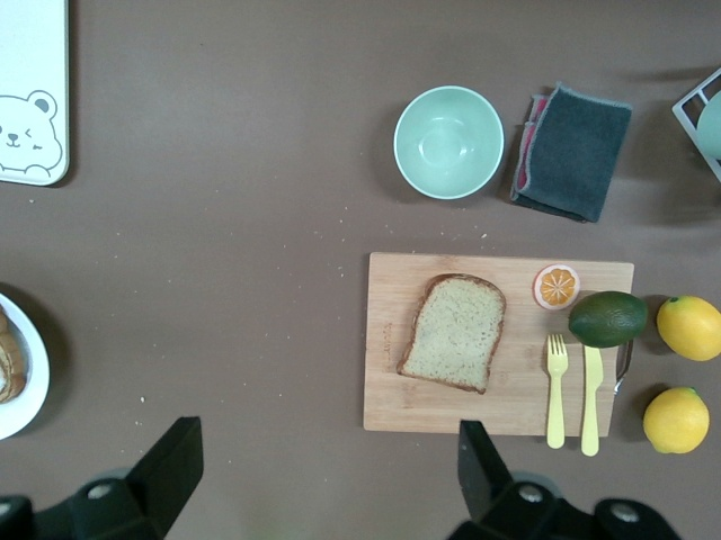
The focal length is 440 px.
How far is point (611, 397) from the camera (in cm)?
56.7
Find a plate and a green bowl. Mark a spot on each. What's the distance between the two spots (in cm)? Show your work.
Plate: at (18, 411), depth ~ 56.1 cm
Green bowl: at (448, 129), depth ~ 50.5 cm
Offset across the image ~ 64.8 cm
Depth offset = 56.1 - 50.5 = 5.6 cm
Total distance = sqrt(offset across the image**2 + depth offset**2) = sqrt(64.8**2 + 5.6**2) = 65.0 cm
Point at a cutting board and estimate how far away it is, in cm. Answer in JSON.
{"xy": [399, 404], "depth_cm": 57.3}
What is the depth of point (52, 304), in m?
0.56
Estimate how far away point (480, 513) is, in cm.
11.6
